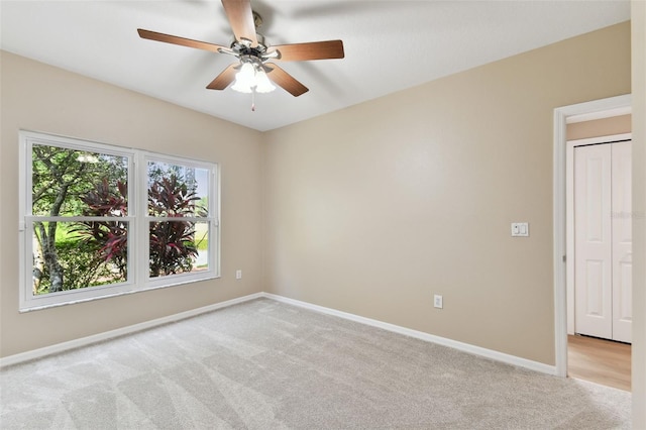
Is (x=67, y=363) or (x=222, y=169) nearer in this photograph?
(x=67, y=363)

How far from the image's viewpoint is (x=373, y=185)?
3.32 m

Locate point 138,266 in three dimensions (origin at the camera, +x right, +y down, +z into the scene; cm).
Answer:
(-205, 58, 322)

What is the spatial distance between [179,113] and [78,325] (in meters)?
2.48

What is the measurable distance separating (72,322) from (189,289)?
114cm

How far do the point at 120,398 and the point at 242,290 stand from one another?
7.56 feet

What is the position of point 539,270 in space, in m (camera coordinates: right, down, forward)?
(1.74, 0.44, 2.34)

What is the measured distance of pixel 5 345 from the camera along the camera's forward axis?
2.38 meters

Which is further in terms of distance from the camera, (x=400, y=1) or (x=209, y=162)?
(x=209, y=162)

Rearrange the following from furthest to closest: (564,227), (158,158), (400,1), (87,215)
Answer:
(158,158) → (87,215) → (564,227) → (400,1)

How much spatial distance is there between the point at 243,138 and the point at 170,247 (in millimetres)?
1830

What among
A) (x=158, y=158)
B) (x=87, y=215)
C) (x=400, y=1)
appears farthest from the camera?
(x=158, y=158)

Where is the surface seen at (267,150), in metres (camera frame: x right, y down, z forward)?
(-0.85, -0.99, 4.50)

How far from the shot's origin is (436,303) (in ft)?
9.39

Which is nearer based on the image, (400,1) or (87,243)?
(400,1)

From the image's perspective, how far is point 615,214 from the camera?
9.75 ft

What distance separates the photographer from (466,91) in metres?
2.69

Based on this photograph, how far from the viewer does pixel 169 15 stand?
1967 millimetres

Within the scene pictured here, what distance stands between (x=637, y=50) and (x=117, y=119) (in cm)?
377

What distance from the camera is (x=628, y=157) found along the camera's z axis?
2.88 meters

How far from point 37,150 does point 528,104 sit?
14.0 ft

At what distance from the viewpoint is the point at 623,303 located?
291cm

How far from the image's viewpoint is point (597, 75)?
210 cm
